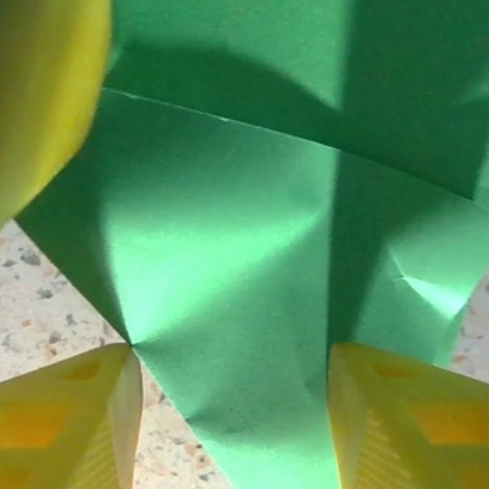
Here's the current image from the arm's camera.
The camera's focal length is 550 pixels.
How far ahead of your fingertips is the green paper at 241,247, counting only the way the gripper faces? ~11 mm
